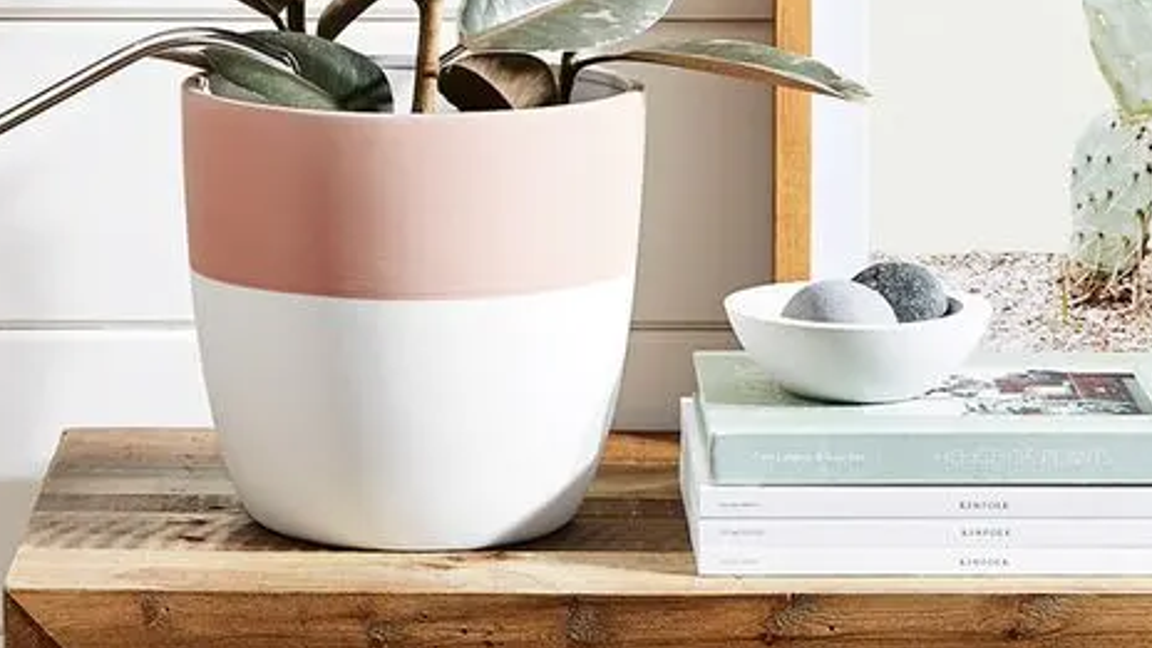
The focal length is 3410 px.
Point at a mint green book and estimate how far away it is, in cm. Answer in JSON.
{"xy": [984, 428], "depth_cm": 166.3}
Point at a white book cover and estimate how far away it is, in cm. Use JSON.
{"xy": [984, 562], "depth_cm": 165.5}
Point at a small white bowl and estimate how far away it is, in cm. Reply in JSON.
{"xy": [855, 348], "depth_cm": 168.0}
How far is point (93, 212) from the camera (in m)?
1.927
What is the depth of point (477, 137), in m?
1.640
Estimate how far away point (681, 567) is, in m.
1.667
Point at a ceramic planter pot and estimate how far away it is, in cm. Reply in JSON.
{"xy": [413, 311], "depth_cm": 163.6}
